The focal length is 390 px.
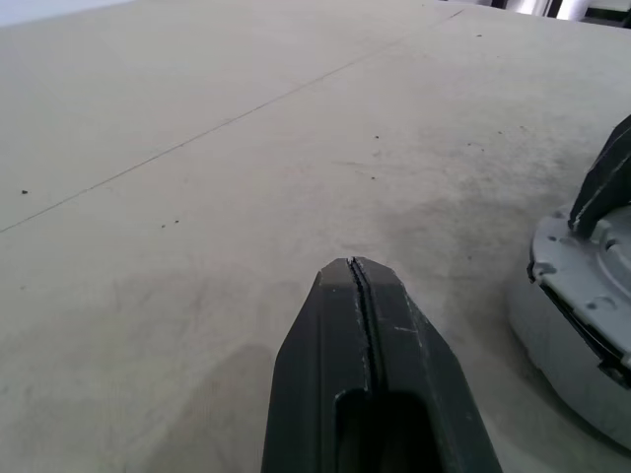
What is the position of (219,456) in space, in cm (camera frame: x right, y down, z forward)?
(-2.4, 5.5, 9.7)

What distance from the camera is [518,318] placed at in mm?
121

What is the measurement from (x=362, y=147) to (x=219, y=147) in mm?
82

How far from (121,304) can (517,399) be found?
130 mm

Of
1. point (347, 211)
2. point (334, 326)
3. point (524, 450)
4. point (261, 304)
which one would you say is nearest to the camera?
point (334, 326)

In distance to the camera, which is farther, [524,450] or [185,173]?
[185,173]

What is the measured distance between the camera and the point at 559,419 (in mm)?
104

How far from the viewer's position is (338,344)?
63 millimetres

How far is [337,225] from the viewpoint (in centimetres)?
17.2

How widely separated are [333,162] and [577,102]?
0.667 feet

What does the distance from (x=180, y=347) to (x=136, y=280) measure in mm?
38

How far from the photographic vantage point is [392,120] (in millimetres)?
253

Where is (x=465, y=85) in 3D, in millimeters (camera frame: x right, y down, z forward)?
(119, -121, 303)

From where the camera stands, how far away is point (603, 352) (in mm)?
93

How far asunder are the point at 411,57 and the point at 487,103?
0.356ft

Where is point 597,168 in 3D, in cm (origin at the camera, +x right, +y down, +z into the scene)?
(8.8, -2.2, 11.9)

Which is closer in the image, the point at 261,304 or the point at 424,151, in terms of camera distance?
the point at 261,304

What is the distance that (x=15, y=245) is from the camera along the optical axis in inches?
6.16

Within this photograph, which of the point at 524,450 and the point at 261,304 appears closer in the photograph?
the point at 524,450

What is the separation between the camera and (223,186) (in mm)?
193

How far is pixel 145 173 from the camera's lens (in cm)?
20.1

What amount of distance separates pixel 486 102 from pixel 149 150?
231 mm

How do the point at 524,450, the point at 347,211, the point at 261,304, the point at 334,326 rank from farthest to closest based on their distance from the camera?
the point at 347,211 → the point at 261,304 → the point at 524,450 → the point at 334,326
